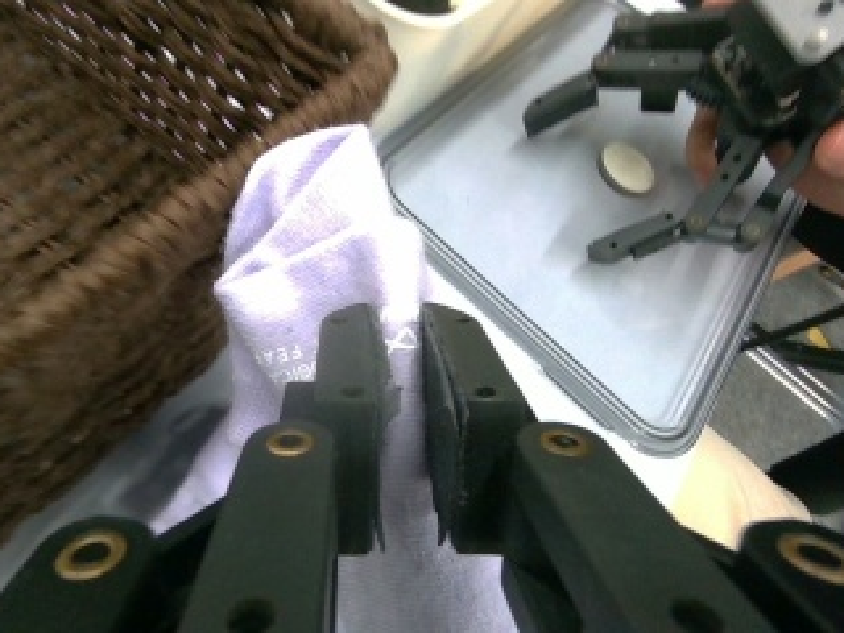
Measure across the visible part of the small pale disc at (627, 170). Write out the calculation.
Actual span ≈ 3.5 cm
Edge pixels: (604, 147), (647, 189)
Apparent span = √((647 − 604)² + (189 − 147)²) = 60 px
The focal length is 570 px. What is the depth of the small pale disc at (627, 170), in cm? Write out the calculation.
Depth = focal length × actual span ÷ apparent span = 570 × 3.5 ÷ 60 = 33.2 cm
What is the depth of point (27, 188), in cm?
22.1
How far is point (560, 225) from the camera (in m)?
0.300
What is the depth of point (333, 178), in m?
0.103
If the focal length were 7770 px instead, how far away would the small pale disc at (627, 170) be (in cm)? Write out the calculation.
Depth = focal length × actual span ÷ apparent span = 7770 × 3.5 ÷ 60 = 453.2 cm
